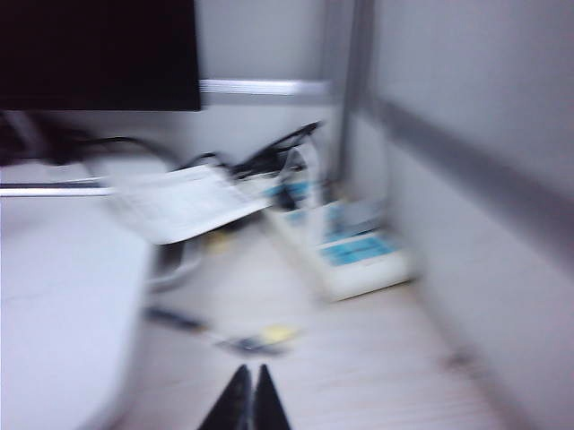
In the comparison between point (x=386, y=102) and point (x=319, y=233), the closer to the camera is point (x=319, y=233).
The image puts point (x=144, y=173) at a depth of 53 centimeters.
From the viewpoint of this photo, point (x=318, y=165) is 64 centimeters away.
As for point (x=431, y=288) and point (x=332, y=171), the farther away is point (x=332, y=171).
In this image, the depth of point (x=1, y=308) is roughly 29 centimeters.
